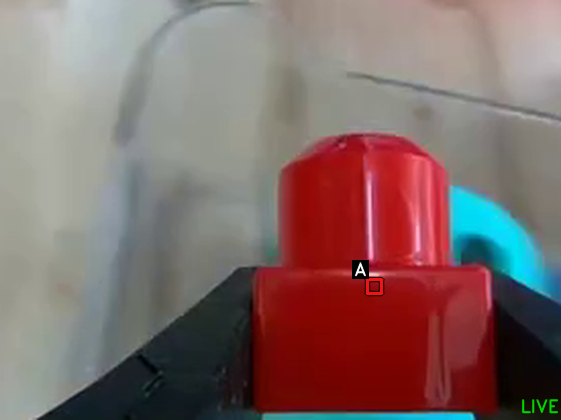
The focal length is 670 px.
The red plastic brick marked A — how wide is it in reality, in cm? approximately 3.1cm
